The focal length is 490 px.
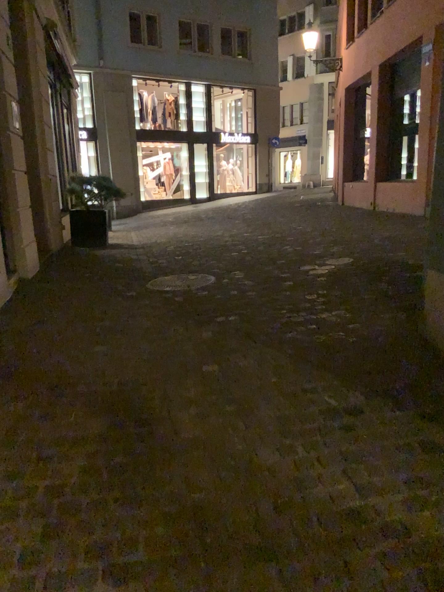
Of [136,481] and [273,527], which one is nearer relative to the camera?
[273,527]

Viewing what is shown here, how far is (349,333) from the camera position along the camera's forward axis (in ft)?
10.6

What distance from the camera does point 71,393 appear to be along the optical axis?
2.61 m

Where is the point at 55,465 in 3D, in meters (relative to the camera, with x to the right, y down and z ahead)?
(-0.68, 0.72, 2.03)

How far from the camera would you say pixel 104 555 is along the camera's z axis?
160 centimetres

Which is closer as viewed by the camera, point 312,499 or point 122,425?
point 312,499

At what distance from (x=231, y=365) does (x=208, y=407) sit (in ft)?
1.53

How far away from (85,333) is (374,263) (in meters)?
2.88

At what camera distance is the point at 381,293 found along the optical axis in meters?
3.94

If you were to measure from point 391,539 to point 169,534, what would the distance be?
0.76 meters

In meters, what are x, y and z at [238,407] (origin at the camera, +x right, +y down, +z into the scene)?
(0.09, 0.59, 2.48)

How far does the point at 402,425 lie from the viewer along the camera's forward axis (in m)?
2.27

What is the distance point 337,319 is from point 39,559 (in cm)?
247

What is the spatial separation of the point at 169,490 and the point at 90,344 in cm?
155

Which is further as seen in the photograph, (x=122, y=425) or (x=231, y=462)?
(x=122, y=425)

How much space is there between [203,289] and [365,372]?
2077mm

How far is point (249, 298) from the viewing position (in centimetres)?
414

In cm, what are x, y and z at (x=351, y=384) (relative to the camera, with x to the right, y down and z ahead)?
(70, 50, 263)

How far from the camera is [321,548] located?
1.64 m

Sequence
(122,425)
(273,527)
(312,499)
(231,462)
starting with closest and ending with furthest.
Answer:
(273,527), (312,499), (231,462), (122,425)

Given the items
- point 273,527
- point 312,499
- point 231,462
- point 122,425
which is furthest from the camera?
point 122,425

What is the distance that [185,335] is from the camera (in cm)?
341

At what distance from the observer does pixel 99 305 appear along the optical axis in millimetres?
4109
